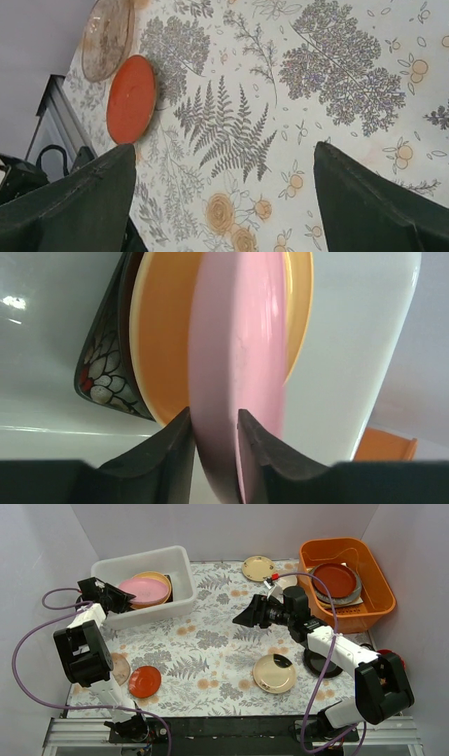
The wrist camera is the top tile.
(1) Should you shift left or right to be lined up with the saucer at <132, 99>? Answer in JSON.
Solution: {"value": "left"}
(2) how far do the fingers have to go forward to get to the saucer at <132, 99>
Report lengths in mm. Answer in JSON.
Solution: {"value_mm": 260}
